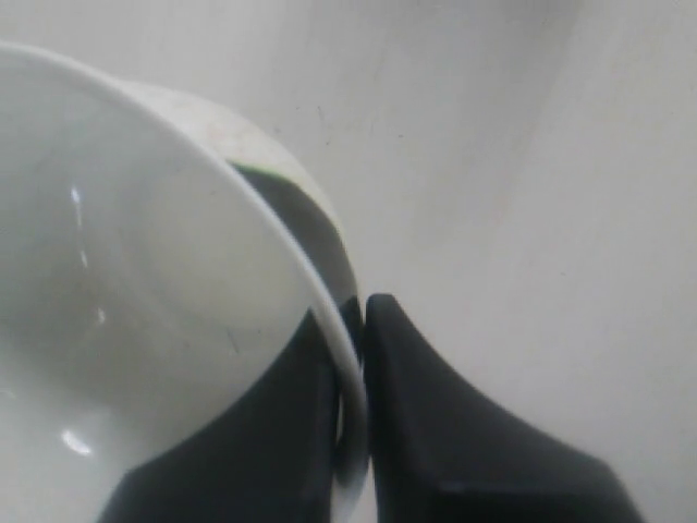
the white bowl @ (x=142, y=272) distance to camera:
16 centimetres
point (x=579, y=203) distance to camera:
25 centimetres
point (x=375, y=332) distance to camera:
10 centimetres
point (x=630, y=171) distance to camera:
24 centimetres
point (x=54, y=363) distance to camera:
16 centimetres
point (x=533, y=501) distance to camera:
5 centimetres
